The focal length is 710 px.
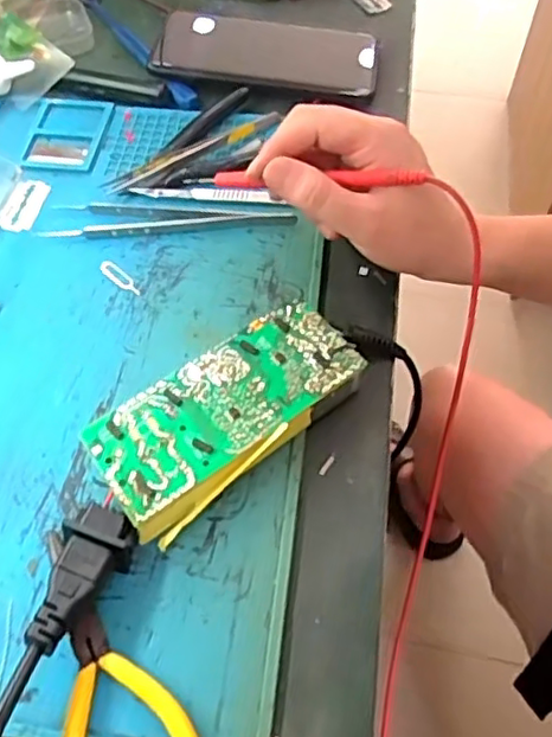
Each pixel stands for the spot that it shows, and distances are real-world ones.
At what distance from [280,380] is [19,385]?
14.2 centimetres

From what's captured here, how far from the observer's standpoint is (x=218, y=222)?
0.432 metres

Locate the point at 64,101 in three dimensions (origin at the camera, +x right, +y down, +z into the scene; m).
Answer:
(-0.153, -0.193, 0.491)

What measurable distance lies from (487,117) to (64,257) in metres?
1.458

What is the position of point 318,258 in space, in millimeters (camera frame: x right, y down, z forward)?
(25, -66, 418)

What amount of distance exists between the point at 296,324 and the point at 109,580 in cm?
14.9

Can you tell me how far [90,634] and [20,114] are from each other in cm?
35.2

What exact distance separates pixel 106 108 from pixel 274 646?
1.195 feet

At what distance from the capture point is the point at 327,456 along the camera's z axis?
0.364 metres

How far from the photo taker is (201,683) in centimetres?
31.4

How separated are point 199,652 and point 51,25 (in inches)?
19.12

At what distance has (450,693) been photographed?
1.020 meters

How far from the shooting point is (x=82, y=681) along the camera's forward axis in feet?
1.016

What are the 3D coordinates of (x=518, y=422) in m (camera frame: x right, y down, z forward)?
(0.209, 0.044, 0.637)

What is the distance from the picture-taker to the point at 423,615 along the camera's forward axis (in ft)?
3.483

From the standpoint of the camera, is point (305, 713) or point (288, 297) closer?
point (305, 713)

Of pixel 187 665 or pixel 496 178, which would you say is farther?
pixel 496 178

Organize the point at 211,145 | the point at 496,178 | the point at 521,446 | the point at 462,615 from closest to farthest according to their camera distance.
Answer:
the point at 211,145 → the point at 521,446 → the point at 462,615 → the point at 496,178

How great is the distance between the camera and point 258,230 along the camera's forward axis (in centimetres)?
43.2

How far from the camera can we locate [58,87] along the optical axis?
1.620 feet

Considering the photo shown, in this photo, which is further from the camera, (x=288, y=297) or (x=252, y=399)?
(x=288, y=297)

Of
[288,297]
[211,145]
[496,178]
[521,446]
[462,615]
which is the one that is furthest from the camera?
[496,178]

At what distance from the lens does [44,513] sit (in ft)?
1.145
